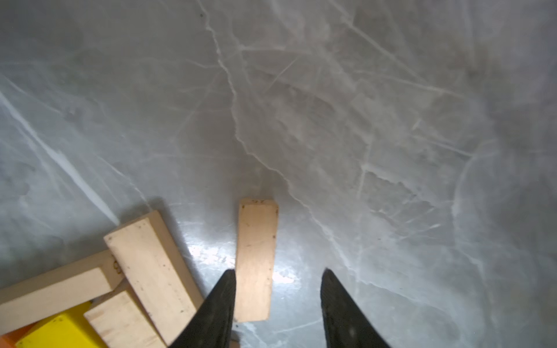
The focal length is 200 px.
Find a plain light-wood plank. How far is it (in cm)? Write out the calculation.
Position in the image: (258, 216)
Opposite edges: (252, 321), (259, 200)
Apparent size = sqrt((259 - 252)**2 + (321 - 200)**2) = 121 px
Actual size ~ 7.5 cm
Distance from the camera = focal length * actual size / apparent size = 200 * 7.5 / 121 = 12.4 cm
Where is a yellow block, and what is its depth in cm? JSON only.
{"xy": [64, 330], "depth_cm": 10.9}
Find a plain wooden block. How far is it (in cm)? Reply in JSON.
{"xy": [142, 245], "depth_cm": 11.1}
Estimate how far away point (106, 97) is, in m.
0.11
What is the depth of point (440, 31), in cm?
14.7
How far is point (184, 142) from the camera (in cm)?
12.1
